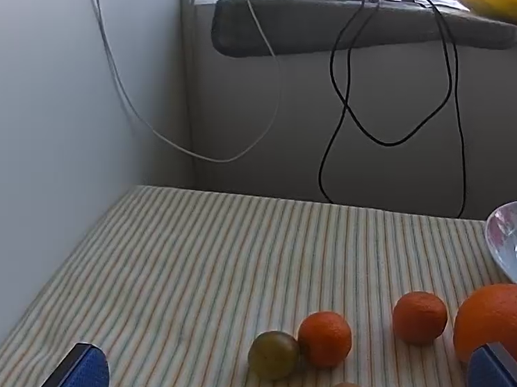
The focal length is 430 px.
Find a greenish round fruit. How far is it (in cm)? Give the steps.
Pixel: (274, 355)
Opposite edges: (248, 356), (299, 356)
Apparent span = 299 - 248 = 51 px
Real span ~ 3.3 cm
Depth = focal length * real span / apparent span = 430 * 3.3 / 51 = 27.8 cm
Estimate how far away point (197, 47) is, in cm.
56.7
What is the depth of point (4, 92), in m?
0.256
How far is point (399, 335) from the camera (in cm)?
29.0
